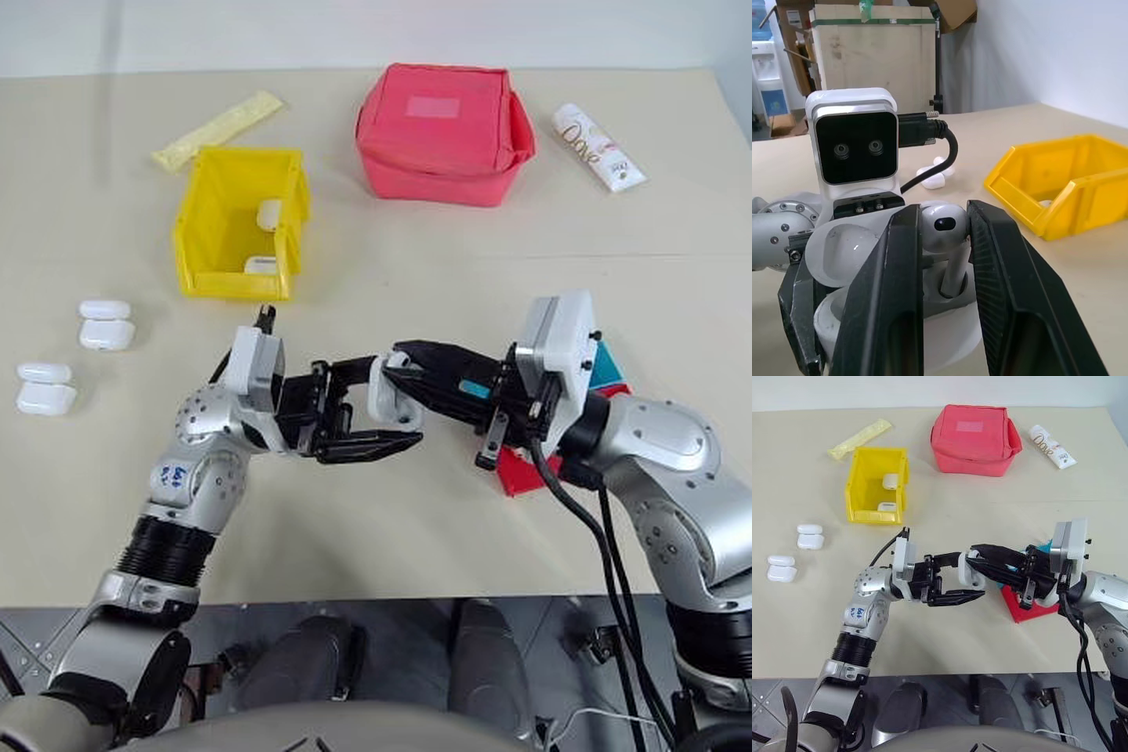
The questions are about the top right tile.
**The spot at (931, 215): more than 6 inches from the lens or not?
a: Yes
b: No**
b

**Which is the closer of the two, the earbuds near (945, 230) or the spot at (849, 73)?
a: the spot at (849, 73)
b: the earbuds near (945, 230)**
b

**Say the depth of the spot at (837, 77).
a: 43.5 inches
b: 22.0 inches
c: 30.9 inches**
a

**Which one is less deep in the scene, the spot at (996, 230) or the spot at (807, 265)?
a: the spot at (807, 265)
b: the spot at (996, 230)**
b

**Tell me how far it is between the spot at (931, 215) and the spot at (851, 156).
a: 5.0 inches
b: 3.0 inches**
b

